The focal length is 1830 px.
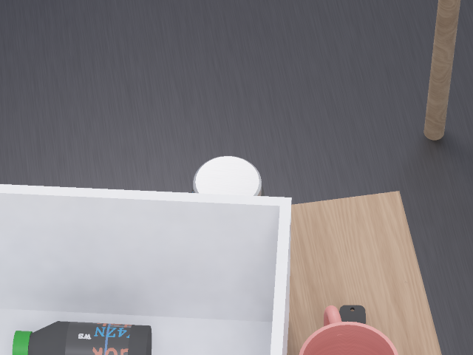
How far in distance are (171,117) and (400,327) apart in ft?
3.39

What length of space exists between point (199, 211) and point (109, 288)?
0.14 meters

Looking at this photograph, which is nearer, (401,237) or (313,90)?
(401,237)

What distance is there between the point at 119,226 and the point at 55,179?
102.7cm

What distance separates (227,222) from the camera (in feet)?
4.81

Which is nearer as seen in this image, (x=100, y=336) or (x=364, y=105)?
(x=100, y=336)

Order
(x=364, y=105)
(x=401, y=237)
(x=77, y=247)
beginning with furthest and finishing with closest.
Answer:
(x=364, y=105)
(x=401, y=237)
(x=77, y=247)

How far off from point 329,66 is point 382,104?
101mm

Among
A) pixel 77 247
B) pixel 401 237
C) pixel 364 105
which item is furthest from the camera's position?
pixel 364 105

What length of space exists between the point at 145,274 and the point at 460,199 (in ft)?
3.31

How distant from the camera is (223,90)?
2587 millimetres

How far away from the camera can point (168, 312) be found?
1.57 m

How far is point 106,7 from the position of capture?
8.815ft

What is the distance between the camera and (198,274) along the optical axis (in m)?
1.52

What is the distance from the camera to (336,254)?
1.62m

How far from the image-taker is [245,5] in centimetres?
268.6

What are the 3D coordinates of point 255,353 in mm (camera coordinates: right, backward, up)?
(16, -1555, -149)

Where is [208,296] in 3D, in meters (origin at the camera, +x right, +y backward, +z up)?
(-0.024, -1.550, -0.101)

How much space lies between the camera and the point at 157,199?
1.45 m

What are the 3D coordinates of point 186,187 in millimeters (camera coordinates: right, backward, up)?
(-68, -2482, -14)

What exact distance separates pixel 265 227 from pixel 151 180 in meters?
1.03

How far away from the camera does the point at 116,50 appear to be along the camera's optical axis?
2.63 metres
